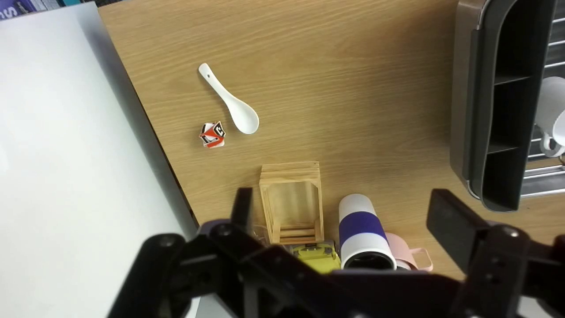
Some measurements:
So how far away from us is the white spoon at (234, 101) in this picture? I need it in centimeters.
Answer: 54.7 cm
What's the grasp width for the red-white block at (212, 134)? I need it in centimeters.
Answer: 4.5 cm
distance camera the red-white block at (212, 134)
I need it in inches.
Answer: 22.3 in
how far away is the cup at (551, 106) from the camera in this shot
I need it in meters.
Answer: 0.427 m
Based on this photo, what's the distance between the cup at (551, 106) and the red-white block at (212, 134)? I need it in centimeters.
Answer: 49.7 cm
